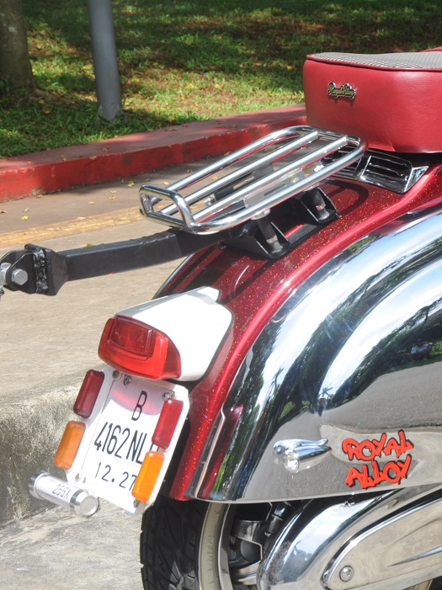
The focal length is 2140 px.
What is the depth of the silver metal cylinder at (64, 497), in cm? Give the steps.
Endpoints: (30, 480), (98, 509)
Actual size: about 9.1 cm
Apparent size = sqrt((98 - 30)^2 + (509 - 480)^2) = 74 px
Depth = focal length * actual size / apparent size = 2140 * 9.1 / 74 = 263.2 cm
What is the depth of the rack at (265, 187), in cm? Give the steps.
Endpoints: (156, 221), (357, 139)
Actual size: about 27.2 cm
Apparent size = sqrt((357 - 156)^2 + (221 - 139)^2) = 217 px
Depth = focal length * actual size / apparent size = 2140 * 27.2 / 217 = 268.2 cm
